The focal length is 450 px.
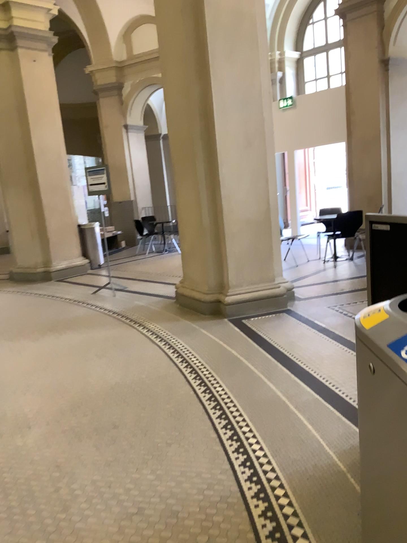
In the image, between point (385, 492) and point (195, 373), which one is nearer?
point (385, 492)

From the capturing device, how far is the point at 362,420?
3.78 feet

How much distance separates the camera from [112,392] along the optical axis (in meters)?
3.25

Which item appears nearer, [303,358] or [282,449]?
[282,449]

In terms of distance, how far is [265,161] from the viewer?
4711 millimetres

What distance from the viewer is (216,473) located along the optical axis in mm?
2229

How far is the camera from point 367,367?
1.12 metres

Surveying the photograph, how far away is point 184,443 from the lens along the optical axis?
2.52 meters

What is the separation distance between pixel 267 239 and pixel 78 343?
2.21 metres

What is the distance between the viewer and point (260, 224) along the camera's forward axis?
15.7 feet

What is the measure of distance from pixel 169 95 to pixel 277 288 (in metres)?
2.38

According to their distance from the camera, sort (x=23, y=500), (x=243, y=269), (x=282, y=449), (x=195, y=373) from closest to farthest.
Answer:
(x=23, y=500) → (x=282, y=449) → (x=195, y=373) → (x=243, y=269)

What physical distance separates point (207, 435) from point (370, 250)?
4.47ft

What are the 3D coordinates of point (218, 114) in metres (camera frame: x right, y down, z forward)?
(0.14, -1.58, 4.59)

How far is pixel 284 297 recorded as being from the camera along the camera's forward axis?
4.94m

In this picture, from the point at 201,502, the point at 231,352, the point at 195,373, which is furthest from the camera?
the point at 231,352

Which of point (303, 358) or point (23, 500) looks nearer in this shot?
point (23, 500)

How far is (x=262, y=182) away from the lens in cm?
472

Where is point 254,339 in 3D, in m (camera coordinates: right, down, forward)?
(0.45, 0.63, 4.10)

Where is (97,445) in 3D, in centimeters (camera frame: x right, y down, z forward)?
(-61, 100, 257)

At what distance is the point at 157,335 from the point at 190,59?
2.80 m

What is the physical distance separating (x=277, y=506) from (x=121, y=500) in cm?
72

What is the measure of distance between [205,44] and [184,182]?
1370 mm
